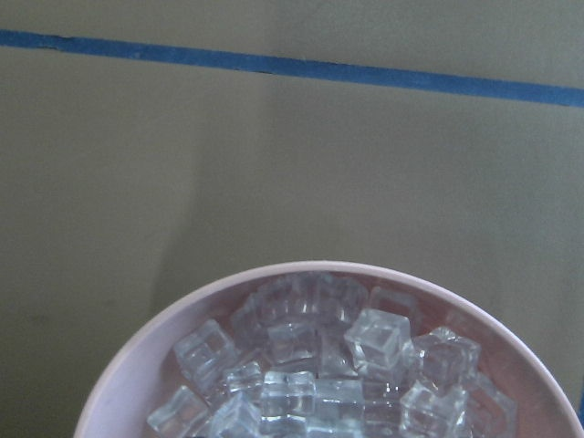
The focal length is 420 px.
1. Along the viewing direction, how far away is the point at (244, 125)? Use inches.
9.9 in.
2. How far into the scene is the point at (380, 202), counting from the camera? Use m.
0.248 m.
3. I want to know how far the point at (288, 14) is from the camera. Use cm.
24.7 cm.
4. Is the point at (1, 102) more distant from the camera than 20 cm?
Yes.
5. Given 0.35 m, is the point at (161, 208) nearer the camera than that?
Yes.
